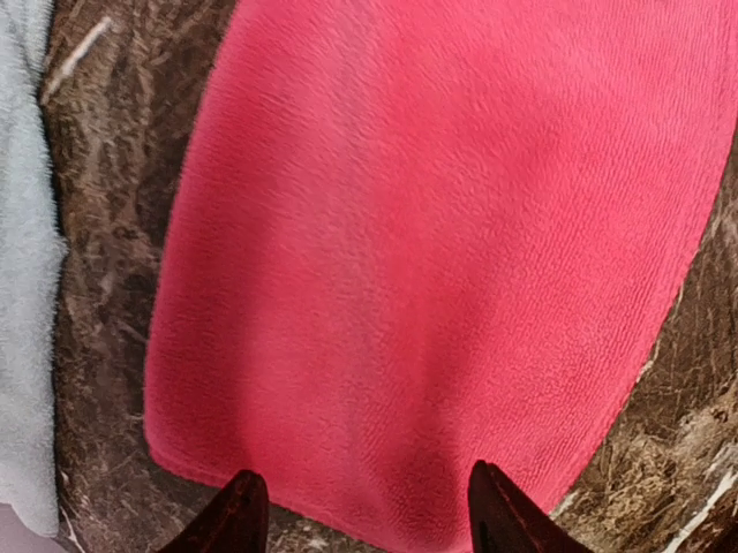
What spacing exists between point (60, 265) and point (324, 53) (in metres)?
0.125

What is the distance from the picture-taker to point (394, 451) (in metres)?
0.111

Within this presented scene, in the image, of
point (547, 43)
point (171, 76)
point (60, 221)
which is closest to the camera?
point (547, 43)

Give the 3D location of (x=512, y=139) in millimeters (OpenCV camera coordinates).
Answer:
(38, -34, 89)

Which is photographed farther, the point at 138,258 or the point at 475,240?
the point at 138,258

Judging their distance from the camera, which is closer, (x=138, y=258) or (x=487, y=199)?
(x=487, y=199)

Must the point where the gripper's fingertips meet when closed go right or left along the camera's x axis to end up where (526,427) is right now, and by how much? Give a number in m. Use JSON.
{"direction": "right", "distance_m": 0.046}

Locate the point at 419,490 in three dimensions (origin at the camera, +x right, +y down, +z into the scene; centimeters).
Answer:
(1.9, 6.7, 11.1)

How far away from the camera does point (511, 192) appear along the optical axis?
92 millimetres

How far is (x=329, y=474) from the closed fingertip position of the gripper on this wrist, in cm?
3.1

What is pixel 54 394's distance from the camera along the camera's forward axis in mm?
151

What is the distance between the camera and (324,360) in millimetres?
111

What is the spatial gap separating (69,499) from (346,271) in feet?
0.797

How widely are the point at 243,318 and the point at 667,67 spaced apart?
14.1 cm

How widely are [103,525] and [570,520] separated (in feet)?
0.836

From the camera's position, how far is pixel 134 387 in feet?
0.445

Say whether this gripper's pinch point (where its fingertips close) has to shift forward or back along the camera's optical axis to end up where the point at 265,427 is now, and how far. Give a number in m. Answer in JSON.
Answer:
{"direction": "forward", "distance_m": 0.026}

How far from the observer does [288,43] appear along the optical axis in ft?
0.303

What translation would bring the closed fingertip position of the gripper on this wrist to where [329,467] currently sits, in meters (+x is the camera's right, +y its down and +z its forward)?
(-0.012, 0.008, 0.026)

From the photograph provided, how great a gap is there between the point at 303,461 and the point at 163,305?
0.223ft

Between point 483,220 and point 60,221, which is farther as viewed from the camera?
point 60,221

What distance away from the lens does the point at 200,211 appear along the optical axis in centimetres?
10.7

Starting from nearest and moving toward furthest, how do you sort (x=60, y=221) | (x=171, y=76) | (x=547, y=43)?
(x=547, y=43)
(x=171, y=76)
(x=60, y=221)

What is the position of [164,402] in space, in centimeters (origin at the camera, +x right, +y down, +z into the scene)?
(-6.8, 4.4, 12.3)

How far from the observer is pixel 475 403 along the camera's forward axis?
10.3 cm

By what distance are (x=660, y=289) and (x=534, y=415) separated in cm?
5.2

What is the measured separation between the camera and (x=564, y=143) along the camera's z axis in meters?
0.086
